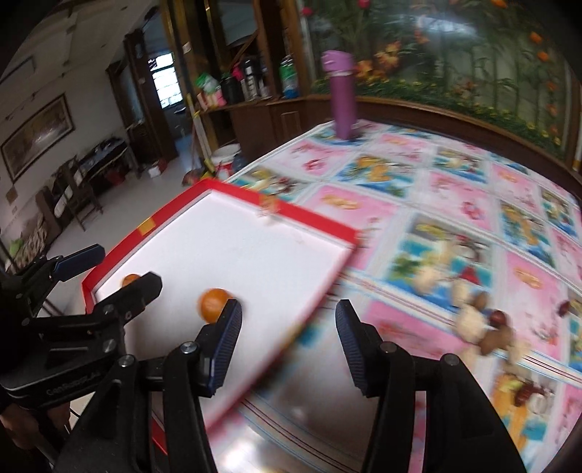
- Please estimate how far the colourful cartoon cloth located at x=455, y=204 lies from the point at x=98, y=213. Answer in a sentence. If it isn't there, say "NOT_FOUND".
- They're about 368.2 cm apart.
